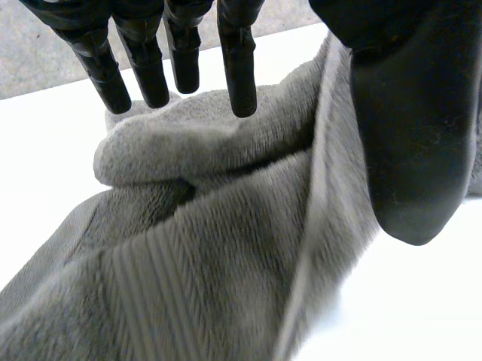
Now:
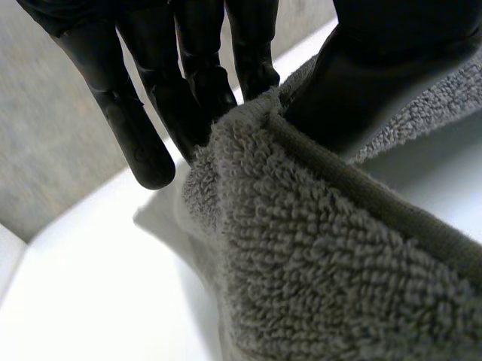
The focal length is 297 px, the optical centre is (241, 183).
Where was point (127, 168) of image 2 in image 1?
[2, 101]
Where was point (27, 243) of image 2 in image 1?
out of view
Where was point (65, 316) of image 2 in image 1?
out of view
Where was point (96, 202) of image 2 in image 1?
out of view
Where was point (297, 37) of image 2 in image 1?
[213, 41]
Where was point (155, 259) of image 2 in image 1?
out of view
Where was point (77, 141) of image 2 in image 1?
out of view
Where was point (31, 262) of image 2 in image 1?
out of view
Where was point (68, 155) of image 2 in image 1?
out of view
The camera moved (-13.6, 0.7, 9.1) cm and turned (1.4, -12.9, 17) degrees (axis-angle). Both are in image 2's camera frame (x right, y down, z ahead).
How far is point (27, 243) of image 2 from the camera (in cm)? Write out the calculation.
In image 1: out of view, so can't triangulate
Depth by eye ≈ 57.5 cm
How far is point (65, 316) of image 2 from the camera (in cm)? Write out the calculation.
In image 1: out of view, so can't triangulate
Depth by eye ≈ 30.5 cm
